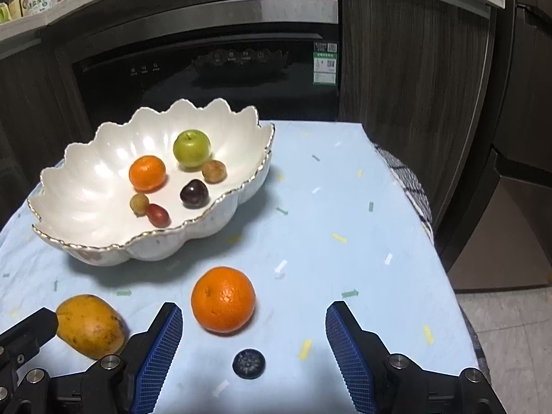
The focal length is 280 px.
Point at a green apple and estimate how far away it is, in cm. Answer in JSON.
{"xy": [190, 147], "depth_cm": 31.4}
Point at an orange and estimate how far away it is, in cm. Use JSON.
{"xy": [223, 296], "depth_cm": 17.7}
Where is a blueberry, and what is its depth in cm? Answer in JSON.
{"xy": [248, 365], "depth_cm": 16.6}
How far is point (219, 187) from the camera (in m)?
0.308
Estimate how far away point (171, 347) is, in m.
0.102
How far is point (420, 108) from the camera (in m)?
0.450
